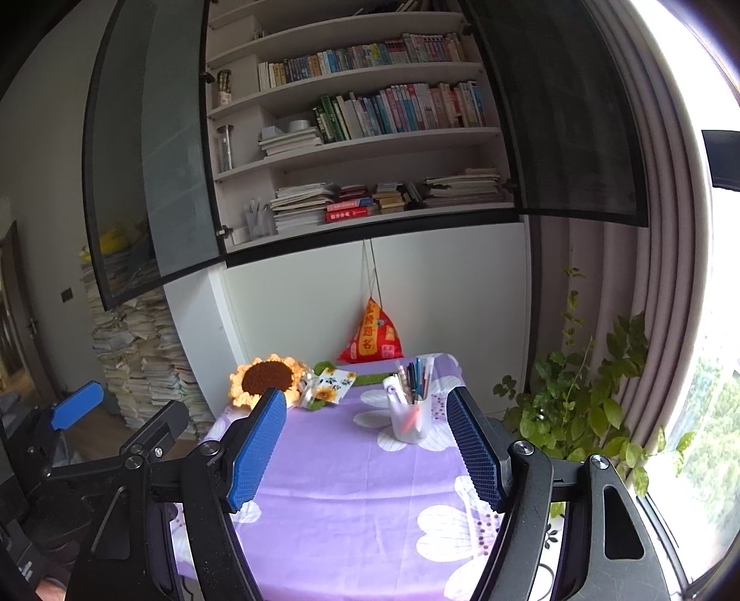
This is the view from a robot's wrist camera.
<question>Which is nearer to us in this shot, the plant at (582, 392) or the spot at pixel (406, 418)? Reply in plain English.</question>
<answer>Out of the plant at (582, 392) and the spot at pixel (406, 418), closest to the camera is the spot at pixel (406, 418).</answer>
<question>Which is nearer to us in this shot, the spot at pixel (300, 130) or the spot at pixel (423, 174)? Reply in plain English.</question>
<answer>Out of the spot at pixel (300, 130) and the spot at pixel (423, 174), closest to the camera is the spot at pixel (300, 130).</answer>
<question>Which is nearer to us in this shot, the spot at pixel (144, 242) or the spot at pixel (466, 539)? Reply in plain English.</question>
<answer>Out of the spot at pixel (144, 242) and the spot at pixel (466, 539), closest to the camera is the spot at pixel (466, 539).</answer>
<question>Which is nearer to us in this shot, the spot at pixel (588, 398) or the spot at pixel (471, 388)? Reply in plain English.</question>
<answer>Out of the spot at pixel (588, 398) and the spot at pixel (471, 388), closest to the camera is the spot at pixel (588, 398).</answer>
